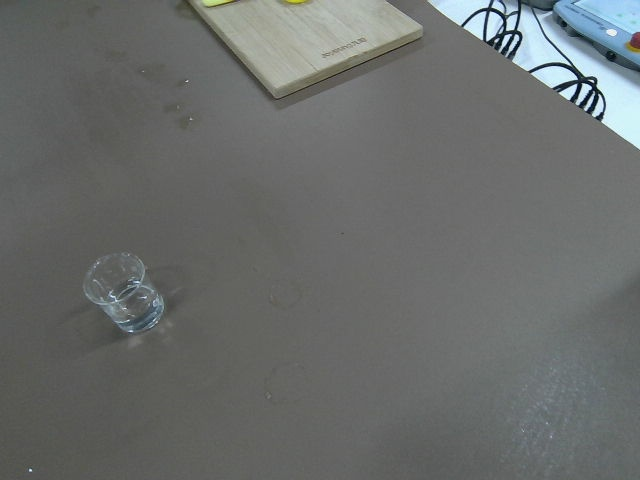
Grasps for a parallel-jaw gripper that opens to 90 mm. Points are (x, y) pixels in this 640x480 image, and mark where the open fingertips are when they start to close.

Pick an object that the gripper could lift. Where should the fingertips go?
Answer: [[89, 319], [161, 268]]

